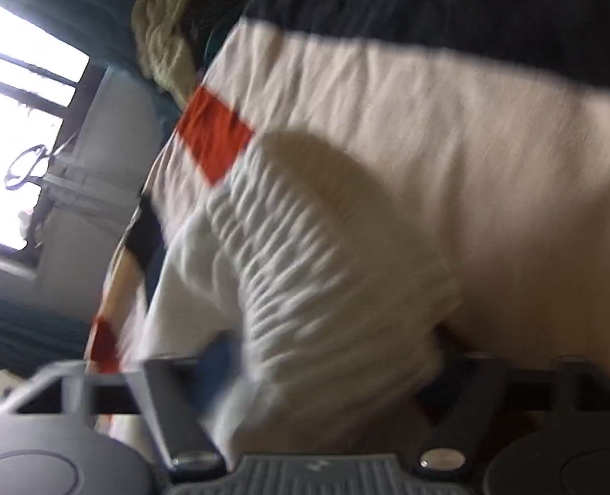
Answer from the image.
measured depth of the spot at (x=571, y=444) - 2.1 in.
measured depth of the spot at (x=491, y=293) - 6.0 in.
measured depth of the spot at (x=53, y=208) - 68.2 in.
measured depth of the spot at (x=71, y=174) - 61.1 in.
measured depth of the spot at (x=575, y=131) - 5.4 in.
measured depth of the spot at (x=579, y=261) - 5.0 in.
